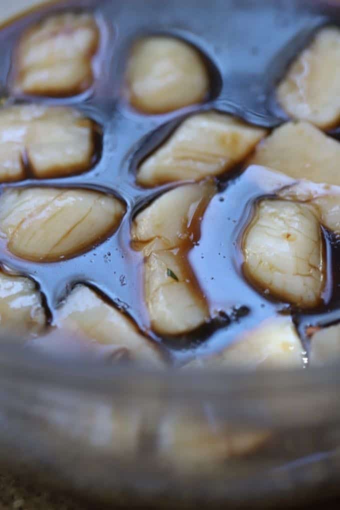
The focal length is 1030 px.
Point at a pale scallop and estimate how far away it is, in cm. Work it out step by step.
Position in the image: (171, 257)
Edges: (171, 334), (175, 189)
Span in the image = √((175 − 171)² + (334 − 189)²) = 145 px
Physical span ≈ 4.3 cm
Distance from the camera = focal length × physical span ÷ span in the image = 1030 × 4.3 ÷ 145 = 30.5 cm
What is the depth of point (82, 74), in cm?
36.9
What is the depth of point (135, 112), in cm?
35.9
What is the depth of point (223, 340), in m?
0.29
